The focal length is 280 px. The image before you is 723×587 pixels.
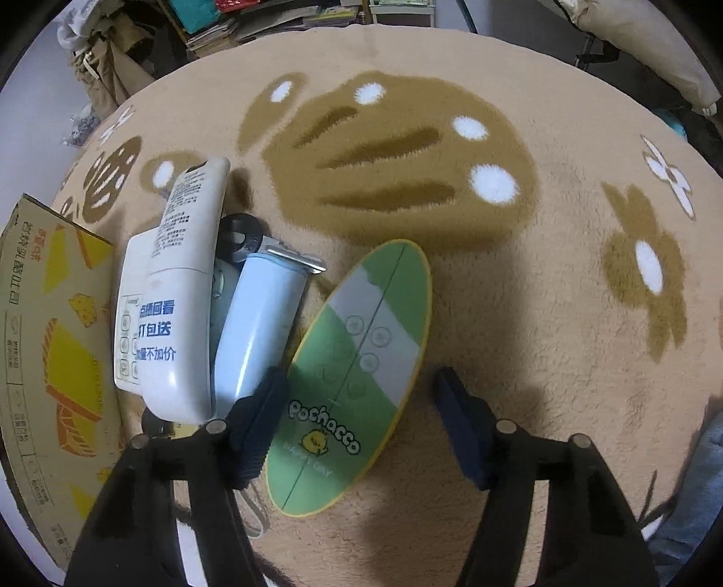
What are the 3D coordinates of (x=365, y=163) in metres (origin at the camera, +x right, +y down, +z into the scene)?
(0.003, -0.077, 0.144)

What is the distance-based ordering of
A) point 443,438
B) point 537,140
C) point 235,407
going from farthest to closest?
point 537,140
point 443,438
point 235,407

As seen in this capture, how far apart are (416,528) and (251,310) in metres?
0.13

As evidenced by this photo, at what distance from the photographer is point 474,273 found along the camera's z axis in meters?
0.12

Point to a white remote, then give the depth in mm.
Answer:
(129, 331), 130 mm

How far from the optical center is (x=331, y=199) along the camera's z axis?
0.466 ft

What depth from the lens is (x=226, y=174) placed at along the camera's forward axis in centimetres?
13.2

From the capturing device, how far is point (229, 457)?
65 mm

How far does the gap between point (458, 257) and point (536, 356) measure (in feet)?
0.20

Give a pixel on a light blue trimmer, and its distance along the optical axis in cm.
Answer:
(260,320), 11.2 cm

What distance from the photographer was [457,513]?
9.8 centimetres

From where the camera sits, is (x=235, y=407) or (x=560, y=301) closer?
(x=235, y=407)

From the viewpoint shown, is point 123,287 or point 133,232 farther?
point 133,232

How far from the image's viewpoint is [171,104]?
8.21 inches

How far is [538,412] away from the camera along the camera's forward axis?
103 millimetres

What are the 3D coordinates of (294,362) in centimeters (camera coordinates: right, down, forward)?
(-2.9, 2.8, 12.0)

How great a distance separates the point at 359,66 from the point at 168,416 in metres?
0.27

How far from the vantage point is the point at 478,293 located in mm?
119

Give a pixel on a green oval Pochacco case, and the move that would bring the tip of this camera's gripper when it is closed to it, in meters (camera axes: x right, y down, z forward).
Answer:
(361, 342), offset (-0.001, -0.018, -0.012)

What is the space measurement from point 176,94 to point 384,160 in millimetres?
310
